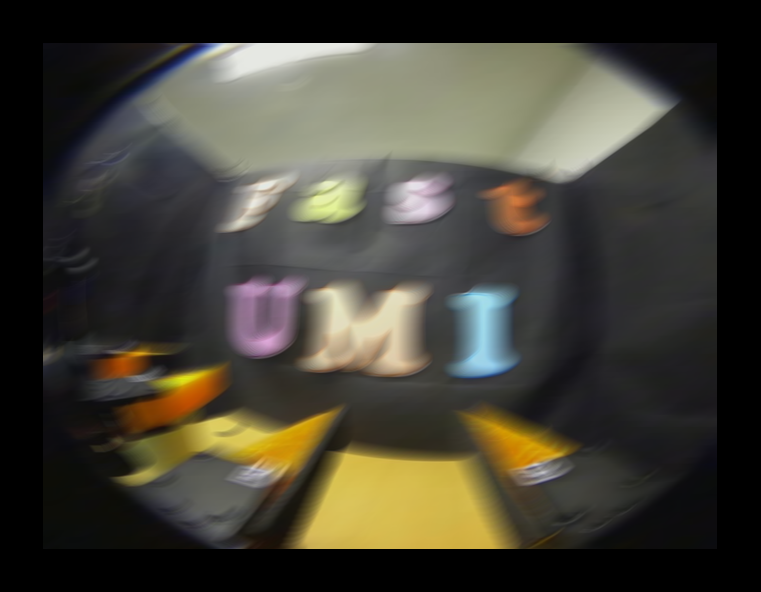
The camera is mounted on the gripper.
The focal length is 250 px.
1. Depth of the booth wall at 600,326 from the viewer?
551 millimeters.
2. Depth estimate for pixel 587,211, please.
638 millimeters.
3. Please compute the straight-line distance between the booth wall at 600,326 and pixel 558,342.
171 millimeters.
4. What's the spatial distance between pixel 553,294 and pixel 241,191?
1577 millimeters.
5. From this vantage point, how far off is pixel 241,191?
1165 millimeters.
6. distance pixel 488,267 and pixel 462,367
359 millimeters.
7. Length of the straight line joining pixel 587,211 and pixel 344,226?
927 millimeters.
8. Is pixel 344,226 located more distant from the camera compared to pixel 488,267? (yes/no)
Yes.
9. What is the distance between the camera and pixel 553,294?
634 millimeters.
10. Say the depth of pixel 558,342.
592 millimeters.
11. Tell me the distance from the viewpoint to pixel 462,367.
641 millimeters.
